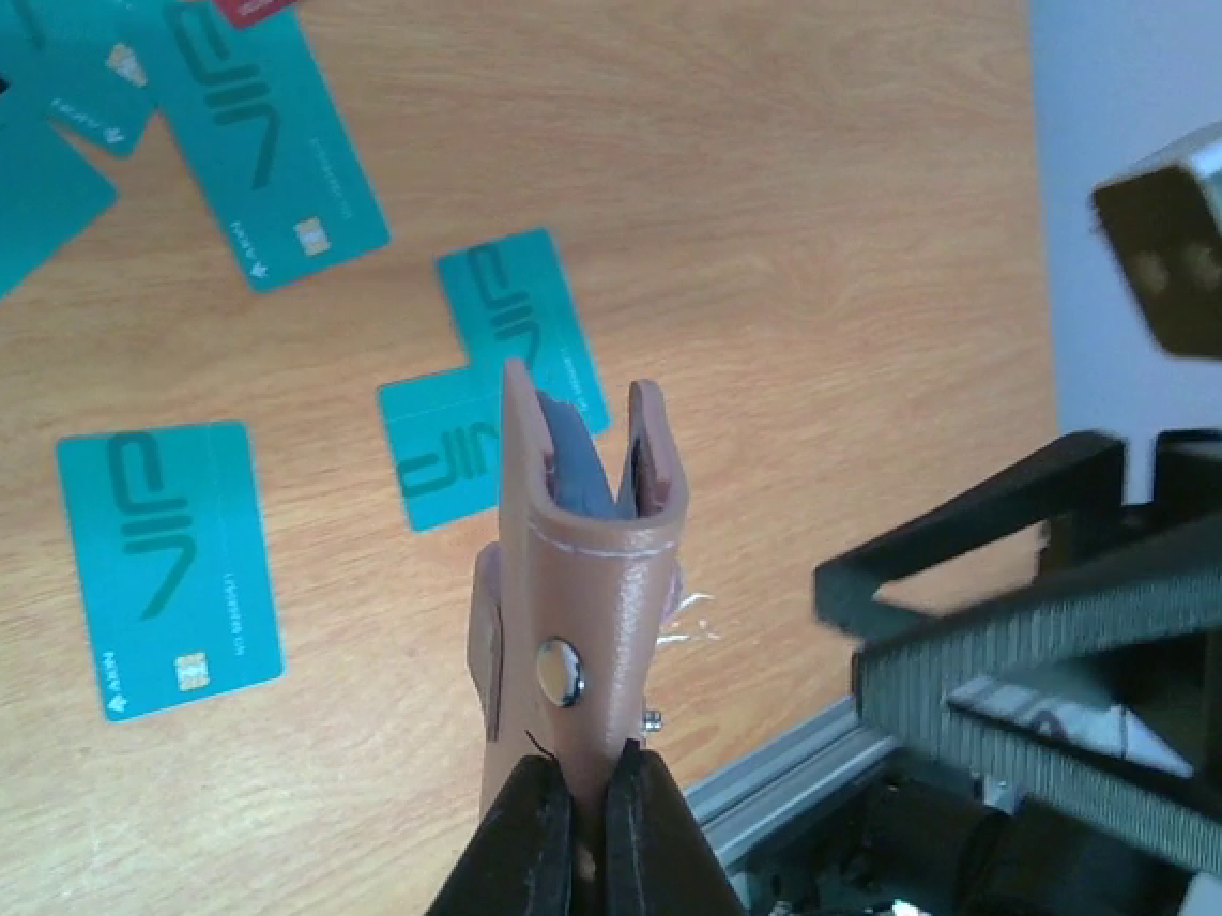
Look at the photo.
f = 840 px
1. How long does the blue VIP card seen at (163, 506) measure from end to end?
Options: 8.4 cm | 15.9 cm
8.4 cm
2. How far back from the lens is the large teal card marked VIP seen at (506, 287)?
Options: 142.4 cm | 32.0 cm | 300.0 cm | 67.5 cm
32.0 cm
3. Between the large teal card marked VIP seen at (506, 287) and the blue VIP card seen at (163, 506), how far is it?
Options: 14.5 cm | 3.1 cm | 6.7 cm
14.5 cm
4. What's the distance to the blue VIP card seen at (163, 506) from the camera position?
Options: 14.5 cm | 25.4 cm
25.4 cm
